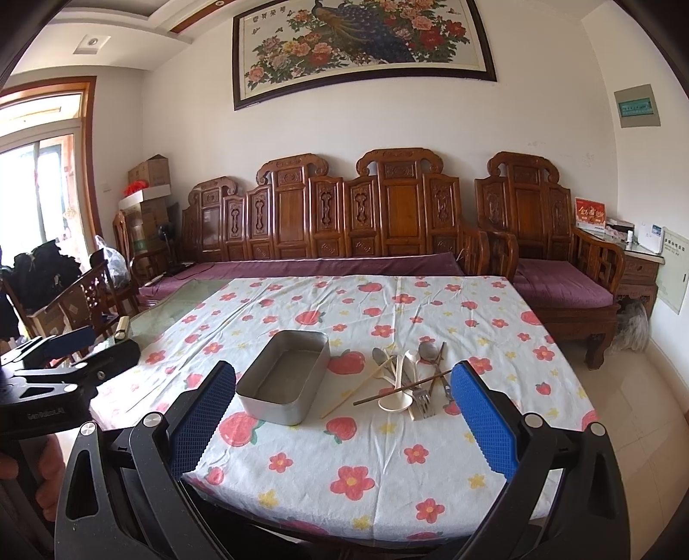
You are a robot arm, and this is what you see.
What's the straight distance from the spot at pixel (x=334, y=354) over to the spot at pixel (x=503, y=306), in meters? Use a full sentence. A straight line from the spot at pixel (x=334, y=354) to the spot at pixel (x=503, y=306) would be 0.490 meters long.
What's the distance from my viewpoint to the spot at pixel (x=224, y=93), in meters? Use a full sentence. The spot at pixel (x=224, y=93) is at a depth of 1.474 meters.
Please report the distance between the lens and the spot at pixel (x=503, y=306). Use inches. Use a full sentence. From the lens, the spot at pixel (x=503, y=306) is about 25.8 inches away.
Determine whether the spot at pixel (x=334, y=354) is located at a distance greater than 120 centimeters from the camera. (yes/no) No.
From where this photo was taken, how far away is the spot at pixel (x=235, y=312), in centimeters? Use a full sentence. Relative to the camera, the spot at pixel (x=235, y=312) sits at a depth of 78.7 centimeters.
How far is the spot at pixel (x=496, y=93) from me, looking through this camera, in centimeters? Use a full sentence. The depth of the spot at pixel (x=496, y=93) is 109.2 centimeters.
